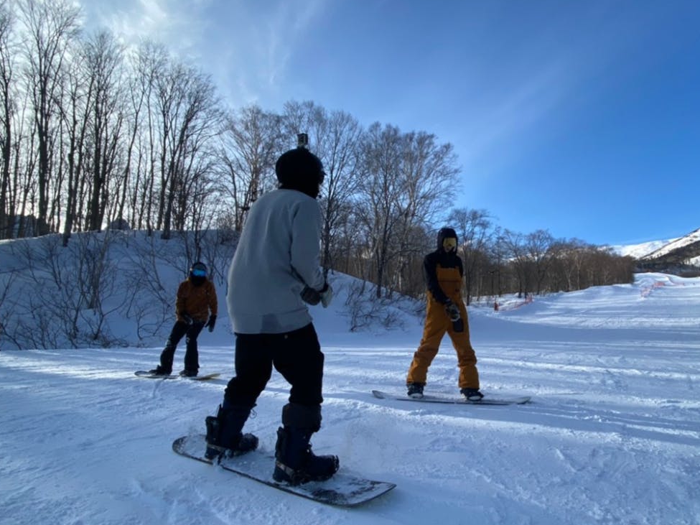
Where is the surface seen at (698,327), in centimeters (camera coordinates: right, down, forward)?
(1166, 218, 1264)

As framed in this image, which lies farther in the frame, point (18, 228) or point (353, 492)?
point (18, 228)

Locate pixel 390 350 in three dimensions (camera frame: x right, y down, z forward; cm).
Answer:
(96, 203, 927)

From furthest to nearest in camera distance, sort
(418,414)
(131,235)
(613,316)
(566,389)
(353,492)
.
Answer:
(131,235) > (613,316) > (566,389) > (418,414) > (353,492)

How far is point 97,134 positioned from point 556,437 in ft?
99.2

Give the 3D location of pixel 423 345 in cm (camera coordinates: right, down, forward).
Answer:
(82, 90, 438)

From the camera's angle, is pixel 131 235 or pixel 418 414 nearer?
pixel 418 414

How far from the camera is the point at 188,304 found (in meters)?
6.03

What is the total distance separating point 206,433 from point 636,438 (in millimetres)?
3025

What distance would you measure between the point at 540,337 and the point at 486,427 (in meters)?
10.0

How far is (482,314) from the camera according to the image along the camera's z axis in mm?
20091

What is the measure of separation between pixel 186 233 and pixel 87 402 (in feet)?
57.4

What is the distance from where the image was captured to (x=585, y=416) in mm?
3315

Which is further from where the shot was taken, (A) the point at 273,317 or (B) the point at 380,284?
(B) the point at 380,284

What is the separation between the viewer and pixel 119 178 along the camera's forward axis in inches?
1130

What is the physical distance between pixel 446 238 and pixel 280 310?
2.83 m

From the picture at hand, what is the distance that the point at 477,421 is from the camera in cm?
323

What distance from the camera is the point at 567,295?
1601 inches

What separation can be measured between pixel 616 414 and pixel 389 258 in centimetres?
2217

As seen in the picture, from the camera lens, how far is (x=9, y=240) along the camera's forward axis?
2127cm

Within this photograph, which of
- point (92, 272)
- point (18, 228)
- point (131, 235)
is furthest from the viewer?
point (18, 228)

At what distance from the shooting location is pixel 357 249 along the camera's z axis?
2781 centimetres

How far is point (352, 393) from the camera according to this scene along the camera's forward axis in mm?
4350
